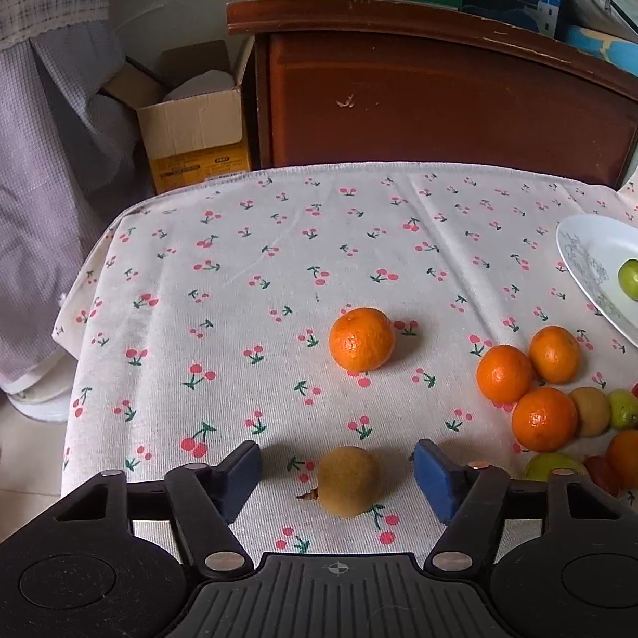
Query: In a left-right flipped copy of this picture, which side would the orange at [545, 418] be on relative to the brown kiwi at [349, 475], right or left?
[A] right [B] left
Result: B
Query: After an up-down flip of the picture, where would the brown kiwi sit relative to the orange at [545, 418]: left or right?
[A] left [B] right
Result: A
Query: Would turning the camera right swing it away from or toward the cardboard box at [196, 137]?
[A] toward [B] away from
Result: B
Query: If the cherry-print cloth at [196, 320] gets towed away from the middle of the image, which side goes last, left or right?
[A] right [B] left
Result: A
